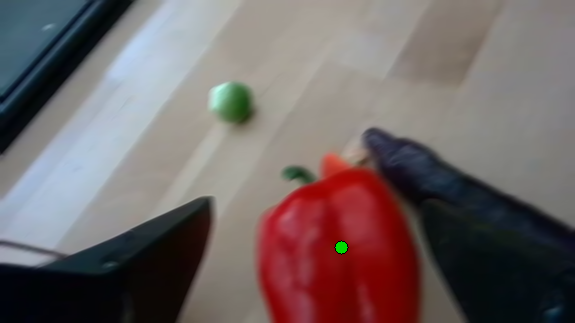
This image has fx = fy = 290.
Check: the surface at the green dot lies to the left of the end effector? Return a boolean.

false

